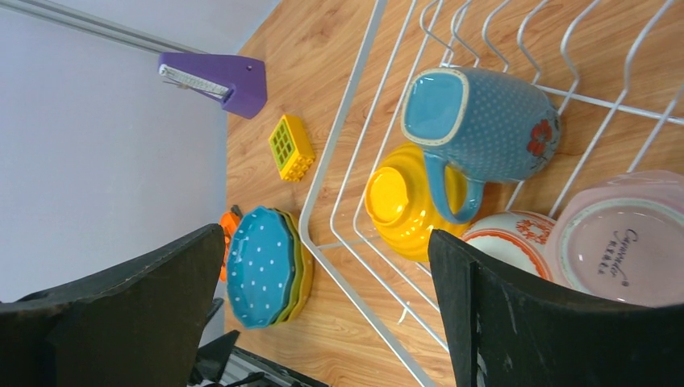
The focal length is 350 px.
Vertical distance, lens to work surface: 312mm
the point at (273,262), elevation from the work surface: 42mm
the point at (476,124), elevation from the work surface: 120mm
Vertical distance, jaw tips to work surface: 223mm
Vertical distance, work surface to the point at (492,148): 97mm
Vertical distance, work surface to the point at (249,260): 47mm
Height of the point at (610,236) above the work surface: 140mm
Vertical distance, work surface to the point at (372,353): 0mm
